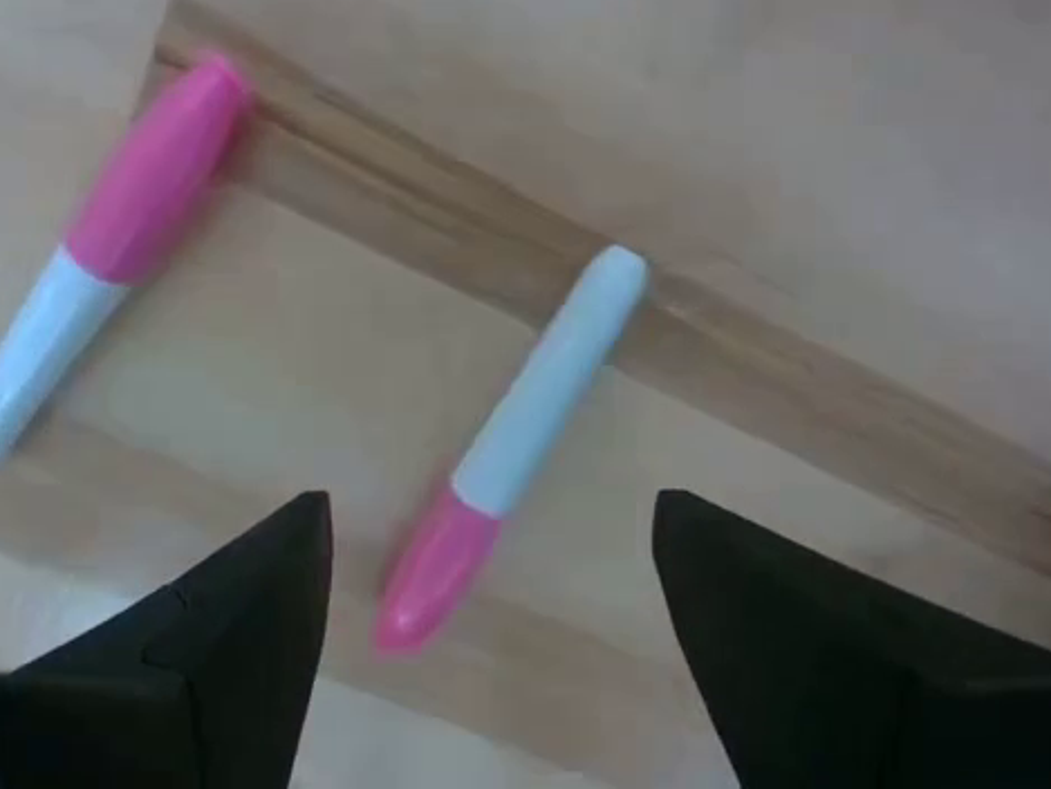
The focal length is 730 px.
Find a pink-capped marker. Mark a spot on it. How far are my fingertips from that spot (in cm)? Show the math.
Where the fingertips would meet: at (494, 512), depth: about 10.9 cm
Pink-capped marker: at (149, 187), depth: about 10.6 cm
Forward = object depth - fingertip depth = 10.6 - 10.9 = -0.3 cm
Right of the fingertips: about -5.1 cm
Down from the fingertips: about -4.8 cm
Total distance = sqrt(forward^2 + right^2 + down^2) = sqrt((-0.3)^2 + (-5.1)^2 + (-4.8)^2) = 7.0 cm
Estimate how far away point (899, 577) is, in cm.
14.2
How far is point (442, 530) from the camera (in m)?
0.135
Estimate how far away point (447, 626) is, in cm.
15.1
